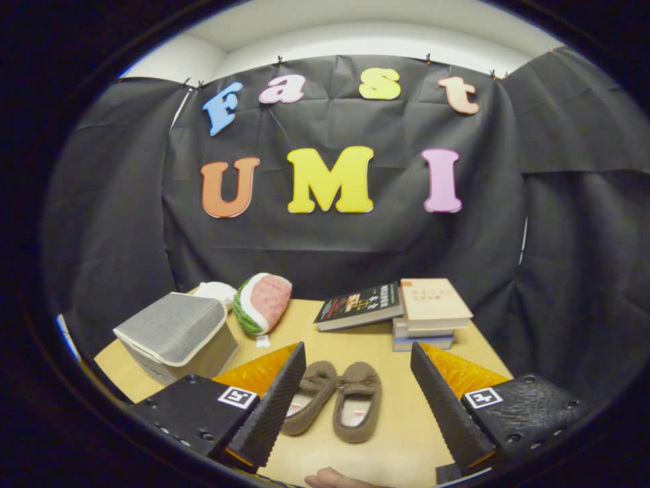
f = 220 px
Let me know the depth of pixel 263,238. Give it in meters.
0.939 meters
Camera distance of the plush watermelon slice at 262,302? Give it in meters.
0.591 meters
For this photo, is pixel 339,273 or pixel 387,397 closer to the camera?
Pixel 387,397
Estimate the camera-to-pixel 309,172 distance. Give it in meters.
0.863 meters
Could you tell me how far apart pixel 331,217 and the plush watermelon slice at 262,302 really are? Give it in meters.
0.470 meters
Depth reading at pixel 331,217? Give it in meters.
0.874 meters
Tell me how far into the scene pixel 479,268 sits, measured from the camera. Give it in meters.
0.774 meters
